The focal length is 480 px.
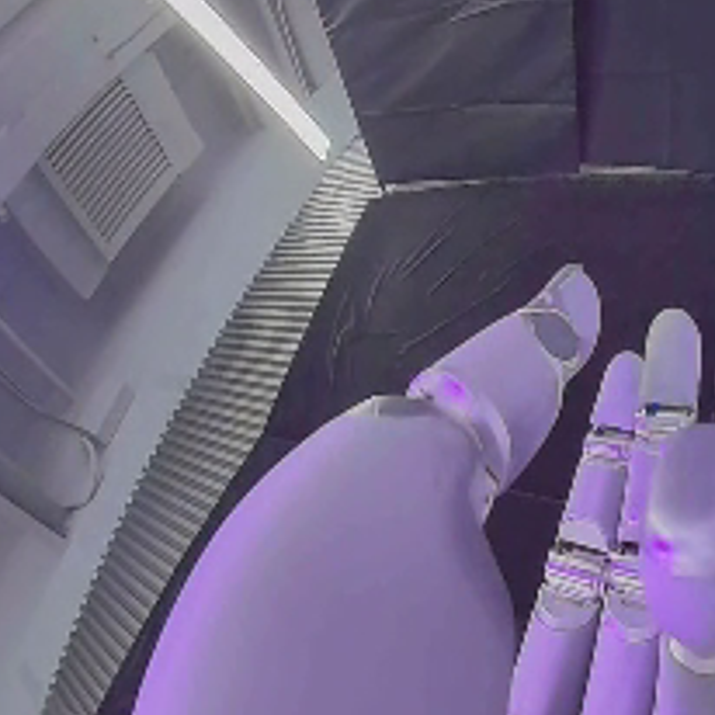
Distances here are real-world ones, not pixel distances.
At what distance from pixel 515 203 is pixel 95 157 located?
1.604m

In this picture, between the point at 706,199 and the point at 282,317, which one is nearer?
the point at 706,199

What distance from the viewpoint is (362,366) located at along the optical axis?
3.806 feet

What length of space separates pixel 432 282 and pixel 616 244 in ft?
1.483

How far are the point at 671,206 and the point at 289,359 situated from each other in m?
1.045

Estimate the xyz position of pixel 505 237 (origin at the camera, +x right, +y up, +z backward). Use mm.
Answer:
(357, 248, -1144)

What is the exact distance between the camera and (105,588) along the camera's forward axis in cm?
132.2

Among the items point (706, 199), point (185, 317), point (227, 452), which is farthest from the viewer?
point (185, 317)

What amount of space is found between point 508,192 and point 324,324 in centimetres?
57.4

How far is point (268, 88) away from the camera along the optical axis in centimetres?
183.3

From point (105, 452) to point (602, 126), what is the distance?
1798mm

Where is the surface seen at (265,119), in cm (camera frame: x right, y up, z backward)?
(-48.2, 94.1, -232.0)

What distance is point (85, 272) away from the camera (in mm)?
1840

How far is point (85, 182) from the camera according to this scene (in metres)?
1.766

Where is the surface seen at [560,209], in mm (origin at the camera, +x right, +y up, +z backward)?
(489, 312, -1102)

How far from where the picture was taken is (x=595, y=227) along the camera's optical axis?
3.356 feet

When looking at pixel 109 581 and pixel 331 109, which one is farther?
pixel 331 109

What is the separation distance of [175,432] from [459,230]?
39.30 inches

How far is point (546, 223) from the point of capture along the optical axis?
109.9cm

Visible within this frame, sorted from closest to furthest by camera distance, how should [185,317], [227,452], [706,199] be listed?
[706,199]
[227,452]
[185,317]

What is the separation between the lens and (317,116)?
2.262m

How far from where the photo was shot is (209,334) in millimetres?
1690

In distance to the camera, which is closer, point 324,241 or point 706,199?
point 706,199
